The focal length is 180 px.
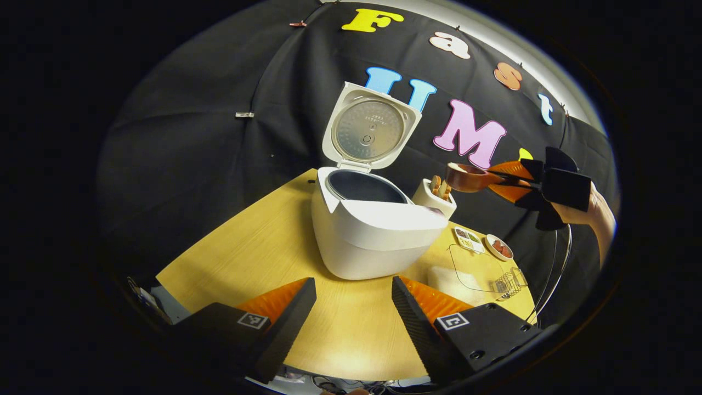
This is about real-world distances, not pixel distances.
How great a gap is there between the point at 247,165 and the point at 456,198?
1.108 meters

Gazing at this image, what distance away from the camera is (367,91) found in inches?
13.31

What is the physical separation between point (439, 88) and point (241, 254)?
3.237 feet

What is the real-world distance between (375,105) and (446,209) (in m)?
0.405

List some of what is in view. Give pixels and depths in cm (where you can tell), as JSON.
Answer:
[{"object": "white rice cooker", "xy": [373, 236], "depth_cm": 23.9}, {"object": "dark wooden spoon", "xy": [466, 177]}, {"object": "white chopstick holder", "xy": [433, 198], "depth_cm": 50.4}]

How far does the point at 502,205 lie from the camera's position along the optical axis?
758 millimetres

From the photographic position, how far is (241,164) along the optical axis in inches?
30.42

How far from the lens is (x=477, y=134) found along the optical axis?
0.631 m

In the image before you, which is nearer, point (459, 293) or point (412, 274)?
point (459, 293)

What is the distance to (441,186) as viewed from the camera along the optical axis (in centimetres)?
57.1

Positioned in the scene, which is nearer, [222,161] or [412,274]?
[412,274]

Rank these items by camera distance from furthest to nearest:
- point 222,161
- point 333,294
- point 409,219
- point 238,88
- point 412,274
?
point 222,161
point 238,88
point 412,274
point 333,294
point 409,219

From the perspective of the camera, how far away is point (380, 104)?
1.229 ft

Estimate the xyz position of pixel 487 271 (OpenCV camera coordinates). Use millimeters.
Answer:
(525, 308, 471)

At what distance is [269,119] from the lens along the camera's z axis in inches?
27.69

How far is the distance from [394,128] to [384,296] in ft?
1.558

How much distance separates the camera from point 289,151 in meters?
0.796

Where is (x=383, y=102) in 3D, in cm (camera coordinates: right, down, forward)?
(8.0, -28.0, 37.3)
